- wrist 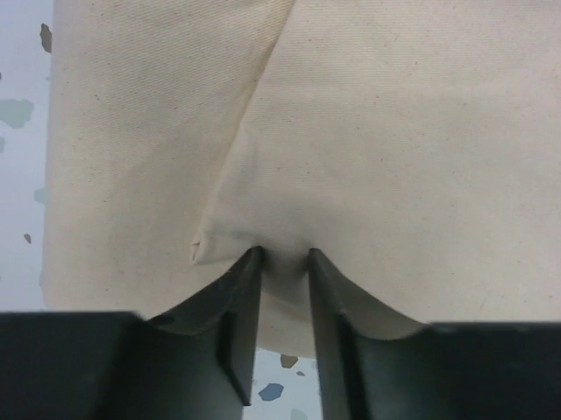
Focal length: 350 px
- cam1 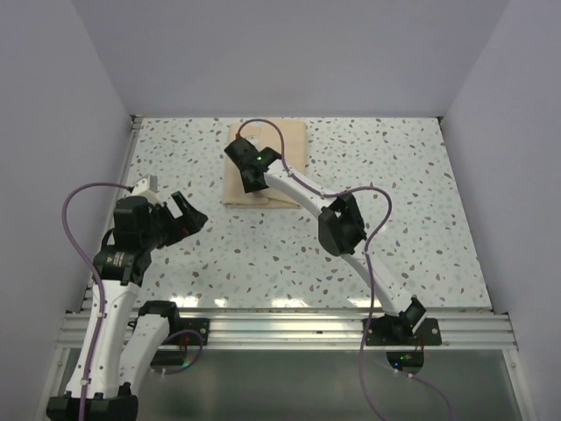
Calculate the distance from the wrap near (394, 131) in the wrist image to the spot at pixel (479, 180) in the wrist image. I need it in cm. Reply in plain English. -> Straight line: 4.4 centimeters.
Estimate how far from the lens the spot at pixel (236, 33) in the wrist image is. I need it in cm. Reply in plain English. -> 11.6 centimeters or so.
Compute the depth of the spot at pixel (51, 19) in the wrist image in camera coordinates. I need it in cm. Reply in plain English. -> About 14.2 centimeters.
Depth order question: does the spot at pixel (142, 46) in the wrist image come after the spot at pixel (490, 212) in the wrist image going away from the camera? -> No
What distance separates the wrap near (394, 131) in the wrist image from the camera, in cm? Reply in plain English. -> Roughly 13.3 centimeters.
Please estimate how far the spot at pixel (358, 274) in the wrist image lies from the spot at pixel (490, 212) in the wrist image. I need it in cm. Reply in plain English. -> It's about 6.4 centimeters.
